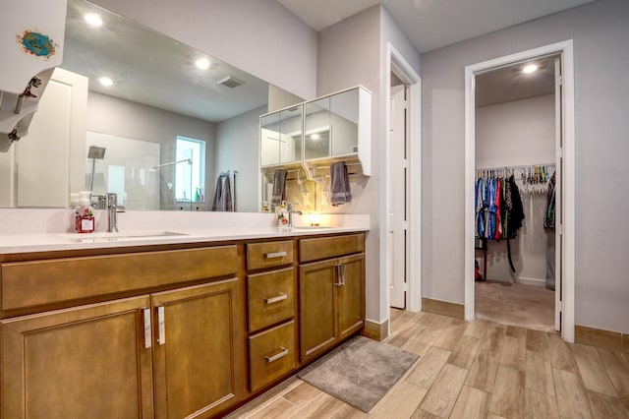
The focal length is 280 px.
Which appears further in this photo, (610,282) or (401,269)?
(401,269)

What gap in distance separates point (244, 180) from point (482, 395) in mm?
1949

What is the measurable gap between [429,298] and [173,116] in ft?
9.06

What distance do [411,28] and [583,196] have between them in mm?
2012

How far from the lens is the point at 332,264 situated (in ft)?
6.27

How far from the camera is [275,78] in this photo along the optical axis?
229 centimetres

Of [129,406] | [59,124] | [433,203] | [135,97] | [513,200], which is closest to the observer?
[129,406]

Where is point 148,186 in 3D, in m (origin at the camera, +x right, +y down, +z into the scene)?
(-0.92, -0.13, 1.58)

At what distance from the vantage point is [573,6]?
2.27 metres

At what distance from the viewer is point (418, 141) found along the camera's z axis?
2945 mm

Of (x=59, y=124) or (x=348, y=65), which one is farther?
(x=348, y=65)

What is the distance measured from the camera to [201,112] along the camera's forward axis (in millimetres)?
1841

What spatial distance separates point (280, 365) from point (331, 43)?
2.60m

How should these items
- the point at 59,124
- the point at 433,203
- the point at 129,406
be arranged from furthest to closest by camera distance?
1. the point at 433,203
2. the point at 59,124
3. the point at 129,406

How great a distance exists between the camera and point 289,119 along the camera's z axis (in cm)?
240

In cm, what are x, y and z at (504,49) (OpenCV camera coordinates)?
(172, -145, 258)

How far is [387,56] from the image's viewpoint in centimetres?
237

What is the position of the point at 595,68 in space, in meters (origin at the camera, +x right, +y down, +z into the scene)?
(2.18, -1.10, 2.21)

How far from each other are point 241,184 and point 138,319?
3.85ft

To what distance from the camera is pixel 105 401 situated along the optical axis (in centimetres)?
95

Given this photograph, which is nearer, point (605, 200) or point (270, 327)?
point (270, 327)

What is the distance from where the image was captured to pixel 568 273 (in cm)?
226

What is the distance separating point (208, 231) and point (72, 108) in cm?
85
